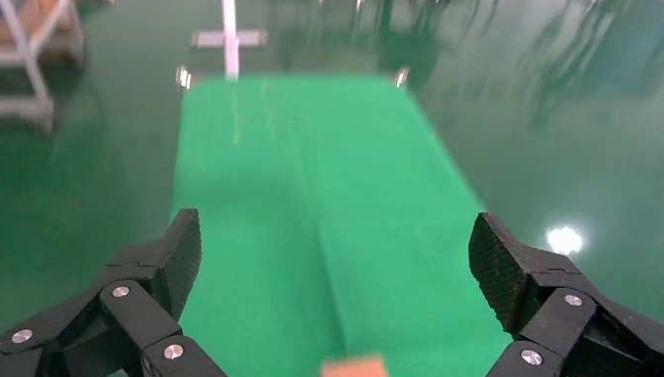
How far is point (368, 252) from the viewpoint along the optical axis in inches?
28.26

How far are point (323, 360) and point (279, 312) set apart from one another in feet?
0.32

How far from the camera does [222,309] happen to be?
630 millimetres

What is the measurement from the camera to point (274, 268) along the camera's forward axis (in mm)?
691

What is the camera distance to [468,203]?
2.636 feet

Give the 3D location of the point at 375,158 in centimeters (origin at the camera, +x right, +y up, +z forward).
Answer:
(8.8, 6.2, 89.4)

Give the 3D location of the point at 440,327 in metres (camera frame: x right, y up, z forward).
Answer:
(0.157, -0.202, 0.622)

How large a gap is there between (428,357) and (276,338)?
8.43 inches

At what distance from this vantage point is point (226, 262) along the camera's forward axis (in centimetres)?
69.5

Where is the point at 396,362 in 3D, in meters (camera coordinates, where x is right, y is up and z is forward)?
(0.088, -0.239, 0.582)

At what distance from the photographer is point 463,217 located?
77.8 cm

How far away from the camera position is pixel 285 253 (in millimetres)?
715

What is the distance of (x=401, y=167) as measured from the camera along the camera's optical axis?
2.870ft

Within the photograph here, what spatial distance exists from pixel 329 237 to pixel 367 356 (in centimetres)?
21.9

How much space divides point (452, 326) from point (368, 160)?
0.39m

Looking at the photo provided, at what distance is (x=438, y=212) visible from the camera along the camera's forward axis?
787 mm

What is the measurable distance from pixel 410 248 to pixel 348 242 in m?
0.10

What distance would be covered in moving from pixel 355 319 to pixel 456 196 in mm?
327
